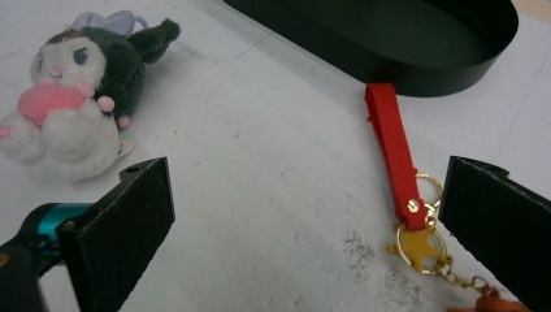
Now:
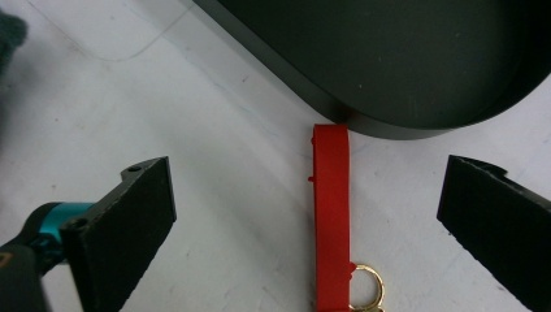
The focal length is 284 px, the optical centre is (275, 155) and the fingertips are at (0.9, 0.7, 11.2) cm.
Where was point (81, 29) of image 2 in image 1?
[198, 45]
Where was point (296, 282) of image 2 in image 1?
[373, 190]
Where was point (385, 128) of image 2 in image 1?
[425, 82]
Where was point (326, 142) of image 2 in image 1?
[379, 92]
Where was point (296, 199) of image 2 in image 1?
[361, 134]
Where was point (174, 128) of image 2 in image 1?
[265, 94]
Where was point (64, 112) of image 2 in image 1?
[185, 88]
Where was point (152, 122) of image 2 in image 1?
[249, 91]
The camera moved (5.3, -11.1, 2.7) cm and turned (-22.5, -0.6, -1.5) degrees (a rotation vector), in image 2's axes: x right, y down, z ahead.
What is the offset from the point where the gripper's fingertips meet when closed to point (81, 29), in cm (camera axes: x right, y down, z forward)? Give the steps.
In image 1: (198, 45)
Lens distortion: small
With the camera's turn undone = (198, 45) rotated by (22.5, 0.6, 1.5) degrees = (185, -118)
Disparity in y = -118 - 29 = -147 px
Pixels from centre = -118 - 155 = -273 px
Depth = (focal length * move down - pixels from centre * move ahead) / disparity = (284 * (-11.1) - (-273) * 2.7) / (-147) = (-3152.4 - (-737.1)) / (-147) = -2415.3 / (-147) = 16.4 cm
Right of the camera ~ -11.4 cm
Down from the camera ~ -7.4 cm
Offset = (right, down, depth) - fingertips = (-11.4, -7.4, 16.4) - (0.9, 0.7, 11.2) = (-12.3, -8.1, 5.2) cm
Between the fingers? no
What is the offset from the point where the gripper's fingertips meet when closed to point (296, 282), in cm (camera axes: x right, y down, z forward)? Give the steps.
In image 1: (373, 190)
Lens distortion: small
With the camera's turn undone = (373, 190) rotated by (22.5, 0.6, 1.5) degrees = (380, 79)
Disparity in y = 79 - 282 = -203 px
Pixels from centre = 79 - 155 = -76 px
Depth = (focal length * move down - pixels from centre * move ahead) / disparity = (284 * (-11.1) - (-76) * 2.7) / (-203) = (-3152.4 - (-205.2)) / (-203) = -2947.2 / (-203) = 14.5 cm
Right of the camera = (x - centre x) * depth / focal length = (296 - 275) * 14.5 / 284 = 1.1 cm
Down from the camera = (y - centre y) * depth / focal length = (282 - 155) * 14.5 / 284 = 6.5 cm
Offset = (right, down, depth) - fingertips = (1.1, 6.5, 14.5) - (0.9, 0.7, 11.2) = (0.2, 5.8, 3.3) cm
Between the fingers? no
